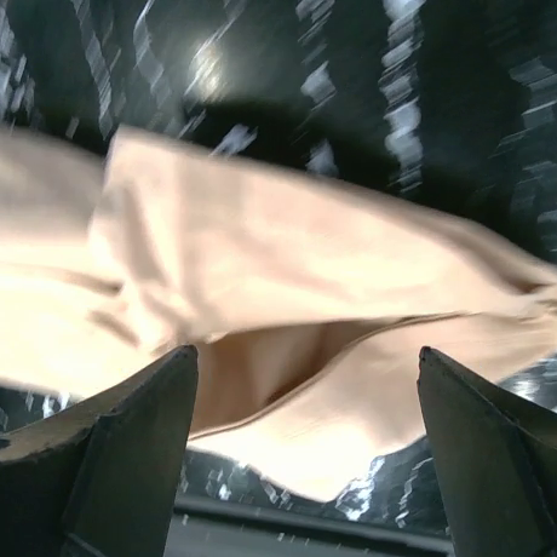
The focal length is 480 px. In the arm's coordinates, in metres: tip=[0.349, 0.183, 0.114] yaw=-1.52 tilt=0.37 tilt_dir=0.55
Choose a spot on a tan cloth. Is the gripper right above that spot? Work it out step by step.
Tan cloth: pixel (309, 287)
Spot straight below the gripper: (332, 266)
Gap right in the image ≈ -0.010 m
Gap up in the image ≈ -0.013 m
Image right, in the arm's axes = (cos(yaw), sin(yaw)) = (cos(-1.52), sin(-1.52)) = (0.051, -0.999)
Image up, in the arm's axes = (-sin(yaw), cos(yaw)) = (0.999, 0.051)
Move = gap right * image right + gap up * image up = -0.010 * (0.051, -0.999) + (-0.013) * (0.999, 0.051) = (-0.013, 0.009) m
New position = tip + move = (0.349, 0.183) + (-0.013, 0.009) = (0.336, 0.192) m
Distance to move = sqrt((-0.013)^2 + 0.009^2) = 0.016 m
Lined up (within 0.02 m)? 0.016 < 0.02, so yes
